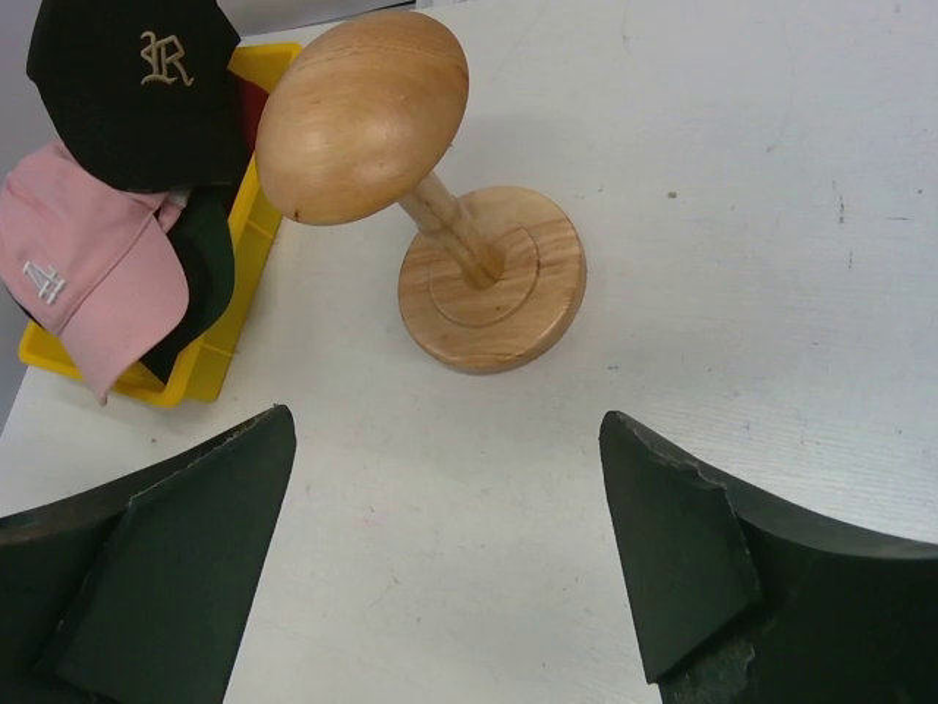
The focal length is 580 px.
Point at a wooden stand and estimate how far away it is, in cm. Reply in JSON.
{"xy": [362, 116], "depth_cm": 25.8}
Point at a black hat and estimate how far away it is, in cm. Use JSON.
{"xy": [138, 88], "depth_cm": 49.1}
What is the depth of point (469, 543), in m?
0.420
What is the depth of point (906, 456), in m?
0.334
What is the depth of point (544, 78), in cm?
50.9
